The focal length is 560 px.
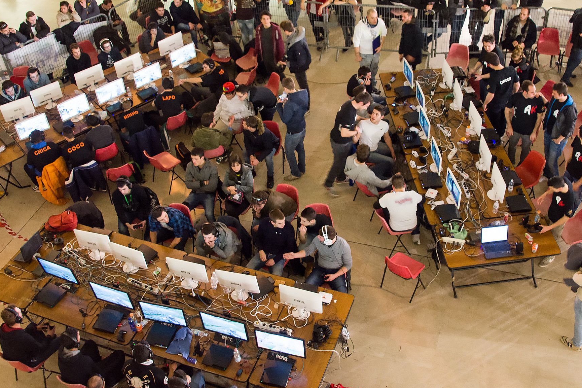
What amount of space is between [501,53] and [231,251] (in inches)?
231

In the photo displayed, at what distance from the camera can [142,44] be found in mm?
10330

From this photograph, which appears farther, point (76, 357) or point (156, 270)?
point (156, 270)

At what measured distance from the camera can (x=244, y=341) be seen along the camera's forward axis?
5693 mm

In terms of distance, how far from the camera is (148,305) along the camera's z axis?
570 centimetres

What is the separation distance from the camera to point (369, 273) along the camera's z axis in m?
7.22

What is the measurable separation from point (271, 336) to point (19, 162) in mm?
6121

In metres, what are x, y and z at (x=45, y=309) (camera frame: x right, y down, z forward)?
(-2.67, 1.26, 6.15)

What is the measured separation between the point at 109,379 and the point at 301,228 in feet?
8.53

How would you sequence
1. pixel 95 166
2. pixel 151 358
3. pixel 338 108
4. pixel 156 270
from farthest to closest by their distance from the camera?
1. pixel 338 108
2. pixel 95 166
3. pixel 156 270
4. pixel 151 358

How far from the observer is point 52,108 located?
9.06 metres

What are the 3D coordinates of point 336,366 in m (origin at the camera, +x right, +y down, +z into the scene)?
(0.51, 1.93, 6.26)

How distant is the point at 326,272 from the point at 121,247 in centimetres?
234

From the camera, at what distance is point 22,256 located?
6.62 metres

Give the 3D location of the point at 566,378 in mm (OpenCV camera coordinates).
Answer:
(2962, 1987, 5955)

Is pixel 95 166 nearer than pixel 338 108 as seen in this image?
Yes

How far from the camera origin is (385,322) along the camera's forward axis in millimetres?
6649

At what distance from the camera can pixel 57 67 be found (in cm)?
1104

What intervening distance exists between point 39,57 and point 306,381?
8.47 meters

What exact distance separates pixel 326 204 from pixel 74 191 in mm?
3626

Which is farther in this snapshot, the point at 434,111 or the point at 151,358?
the point at 434,111

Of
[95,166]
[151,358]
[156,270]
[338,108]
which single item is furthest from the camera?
[338,108]

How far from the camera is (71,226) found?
6.95 metres
